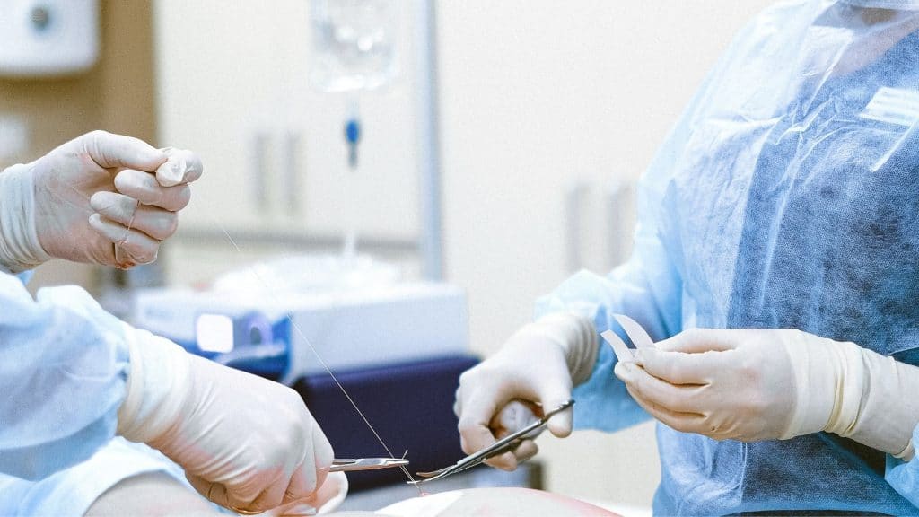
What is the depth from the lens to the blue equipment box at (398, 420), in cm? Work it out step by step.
Opposite edges: (293, 387), (478, 360)
Actual span across the line of sight ≈ 27.1 cm
Span in pixels = √((478 - 293)² + (387 - 360)²) = 187 px
Focal length ≈ 2040 px
Distance = focal length × actual span / span in pixels = 2040 × 27.1 / 187 = 295.6 cm
